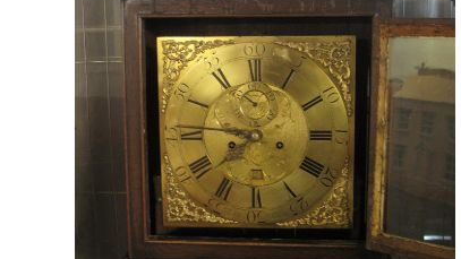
The direct distance between the square brass dial seen at (x=256, y=130) and the clock case seen at (x=249, y=10) works out to eighteen centimetres.
The square brass dial seen at (x=256, y=130) is at a depth of one hundred thirty-two centimetres.
The true width of the square brass dial seen at (x=256, y=130) is thirty-one centimetres.
The range from the camera to the clock case is one hundred twenty-seven centimetres.
